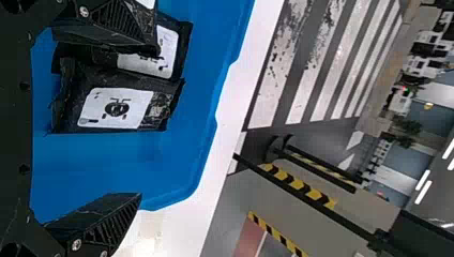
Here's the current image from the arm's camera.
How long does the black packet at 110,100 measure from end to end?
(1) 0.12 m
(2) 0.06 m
(1)

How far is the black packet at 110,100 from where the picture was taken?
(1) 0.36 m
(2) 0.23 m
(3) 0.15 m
(2)

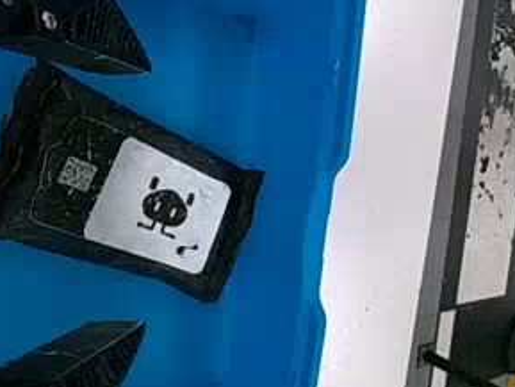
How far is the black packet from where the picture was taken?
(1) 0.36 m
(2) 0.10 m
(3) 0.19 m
(3)

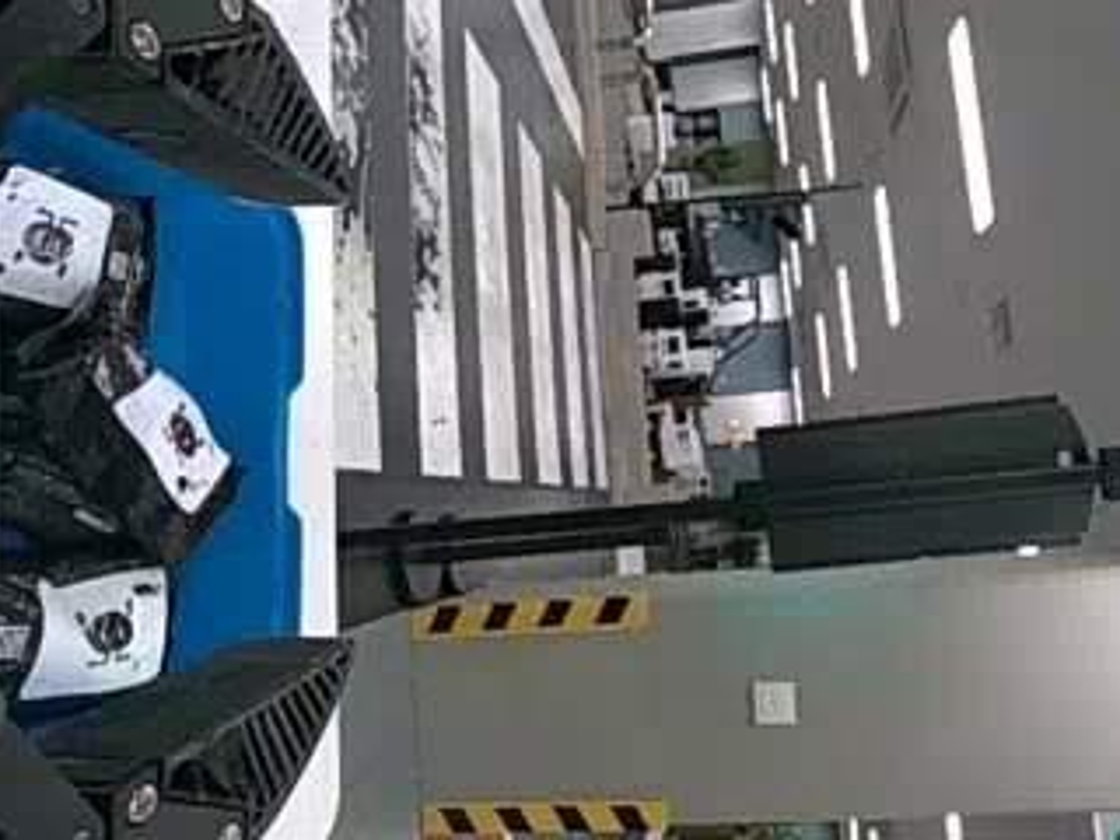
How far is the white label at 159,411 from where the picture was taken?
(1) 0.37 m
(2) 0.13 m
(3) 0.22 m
(1)

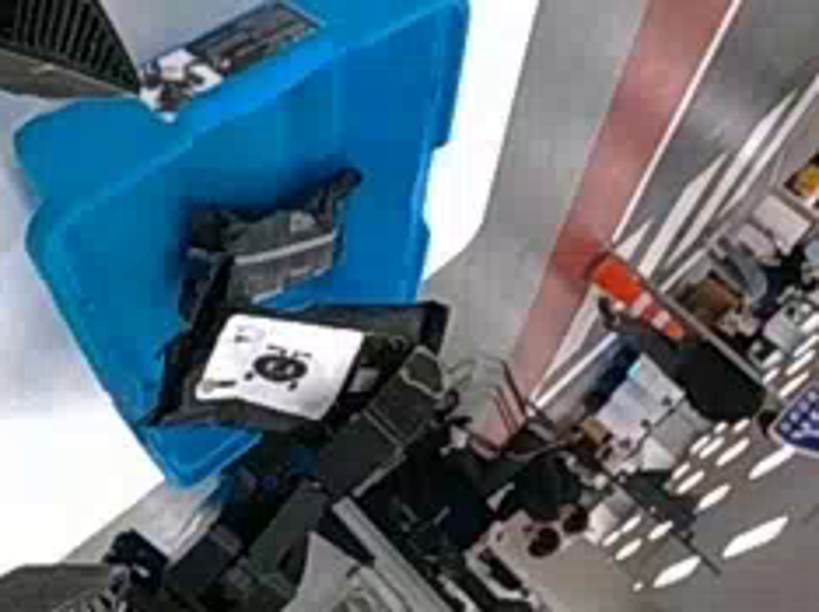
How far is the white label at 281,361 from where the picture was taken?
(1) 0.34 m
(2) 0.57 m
(1)

